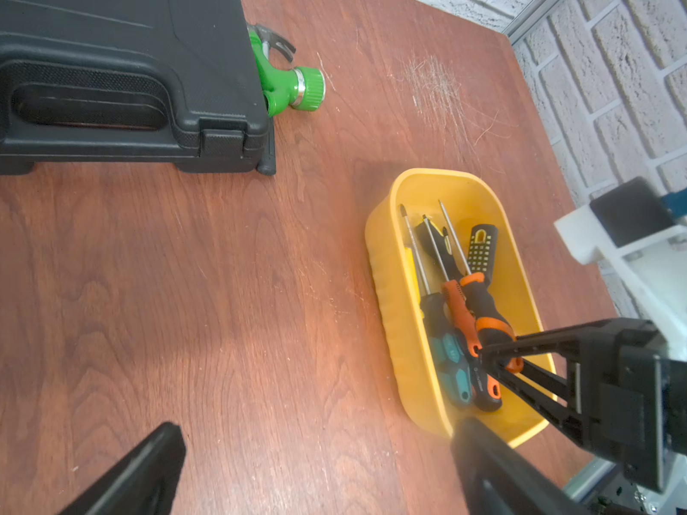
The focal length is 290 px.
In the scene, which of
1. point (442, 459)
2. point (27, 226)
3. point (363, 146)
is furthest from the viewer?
point (363, 146)

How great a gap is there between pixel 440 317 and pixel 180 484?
257mm

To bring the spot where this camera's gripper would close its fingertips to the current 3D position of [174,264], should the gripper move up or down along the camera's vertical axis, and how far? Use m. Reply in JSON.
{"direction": "up", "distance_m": 0.048}

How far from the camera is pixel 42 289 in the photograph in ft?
0.584

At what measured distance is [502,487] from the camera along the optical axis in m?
0.072

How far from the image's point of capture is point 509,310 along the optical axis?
1.111ft

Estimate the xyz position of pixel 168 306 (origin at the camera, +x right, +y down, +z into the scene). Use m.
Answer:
(-0.135, 0.035, 0.212)

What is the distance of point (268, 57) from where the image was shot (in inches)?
12.22

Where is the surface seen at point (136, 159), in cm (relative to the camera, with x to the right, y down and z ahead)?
(-15.3, -6.8, 20.4)

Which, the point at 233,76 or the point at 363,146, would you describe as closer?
the point at 233,76

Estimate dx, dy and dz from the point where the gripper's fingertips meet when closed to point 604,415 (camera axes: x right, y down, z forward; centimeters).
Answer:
(14.6, 2.6, 7.0)

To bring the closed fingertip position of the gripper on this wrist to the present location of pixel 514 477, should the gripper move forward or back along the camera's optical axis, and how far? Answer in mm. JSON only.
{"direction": "back", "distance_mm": 24}

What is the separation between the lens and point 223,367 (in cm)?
21.9

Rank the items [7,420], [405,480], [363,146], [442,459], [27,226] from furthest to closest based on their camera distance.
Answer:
[363,146] > [442,459] > [405,480] > [27,226] > [7,420]

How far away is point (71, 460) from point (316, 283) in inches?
8.09

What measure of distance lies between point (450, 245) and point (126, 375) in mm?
357

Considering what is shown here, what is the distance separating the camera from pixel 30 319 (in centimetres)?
17.1

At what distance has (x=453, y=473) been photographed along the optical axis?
29.4cm

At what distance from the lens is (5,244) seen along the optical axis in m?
0.175

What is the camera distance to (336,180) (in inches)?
12.76

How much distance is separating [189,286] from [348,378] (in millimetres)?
159

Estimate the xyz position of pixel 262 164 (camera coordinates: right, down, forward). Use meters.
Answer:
(-0.078, -0.082, 0.271)

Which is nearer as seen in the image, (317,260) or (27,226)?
(27,226)

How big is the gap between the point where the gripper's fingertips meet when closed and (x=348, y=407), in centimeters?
18.2

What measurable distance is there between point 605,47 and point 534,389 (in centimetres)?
65.9

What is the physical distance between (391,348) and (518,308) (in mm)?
154

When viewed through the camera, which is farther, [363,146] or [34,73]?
[363,146]
